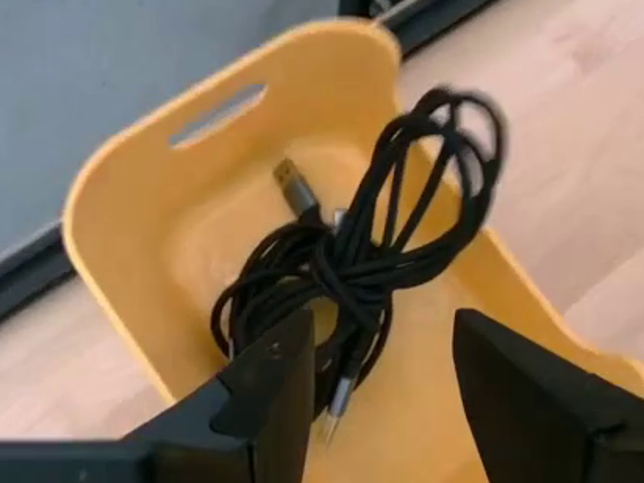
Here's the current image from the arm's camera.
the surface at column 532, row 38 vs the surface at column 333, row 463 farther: the surface at column 532, row 38
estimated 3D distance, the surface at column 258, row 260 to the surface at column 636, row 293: 19.1 centimeters
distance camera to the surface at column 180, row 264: 24.0 centimeters
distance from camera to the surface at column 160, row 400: 23.5 centimeters
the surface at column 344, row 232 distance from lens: 19.1 centimeters
